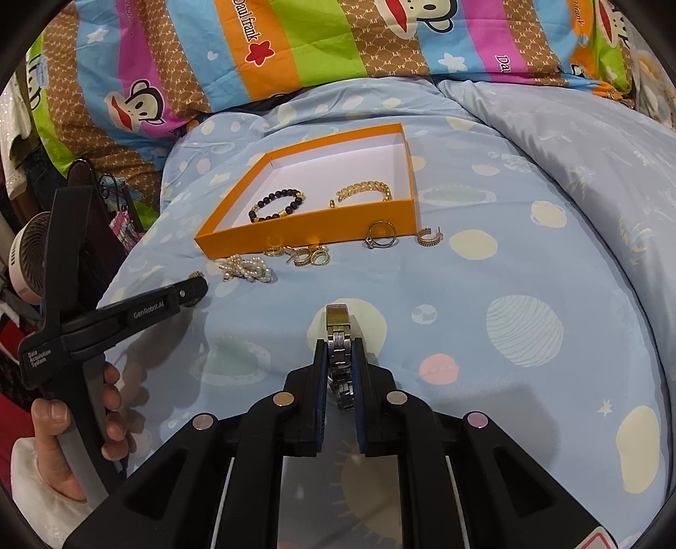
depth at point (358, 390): 8.7 cm
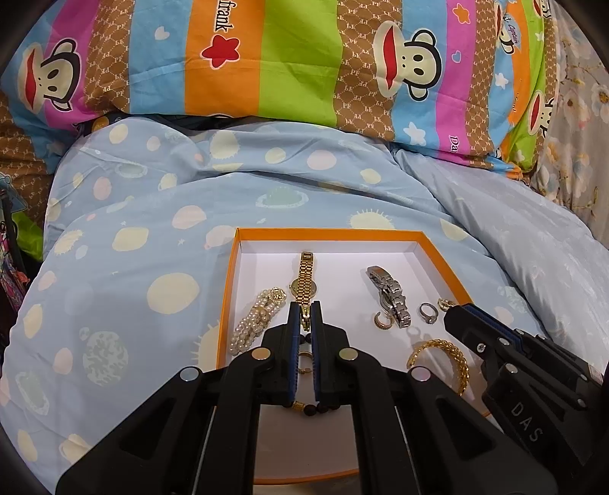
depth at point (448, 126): 46.8 cm
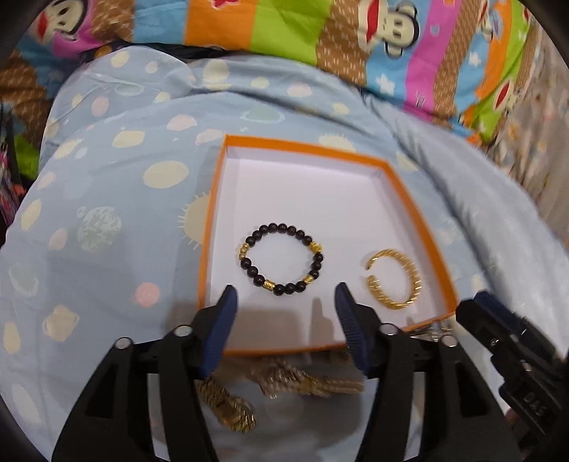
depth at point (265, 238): 18.0 cm
